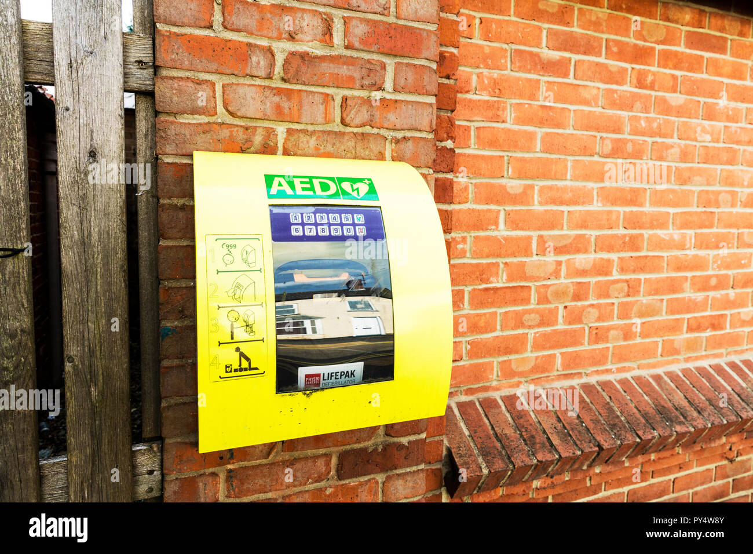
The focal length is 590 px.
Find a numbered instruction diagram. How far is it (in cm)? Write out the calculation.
Pixel: (236, 307)
Endpoints: (234, 236), (236, 378)
Apparent span = √((236 - 234)² + (378 - 236)²) = 142 px
Actual span ≈ 24.5 cm
Distance from the camera = focal length · actual span / apparent span = 590 · 24.5 / 142 = 101.8 cm
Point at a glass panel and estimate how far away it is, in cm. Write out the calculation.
Pixel: (331, 297)
Endpoints: (325, 207), (336, 386)
Apparent span = √((336 - 325)² + (386 - 207)²) = 179 px
Actual span ≈ 32.7 cm
Distance from the camera = focal length · actual span / apparent span = 590 · 32.7 / 179 = 107.8 cm
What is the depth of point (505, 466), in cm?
154.3
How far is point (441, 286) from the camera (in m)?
1.142
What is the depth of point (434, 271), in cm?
113.9
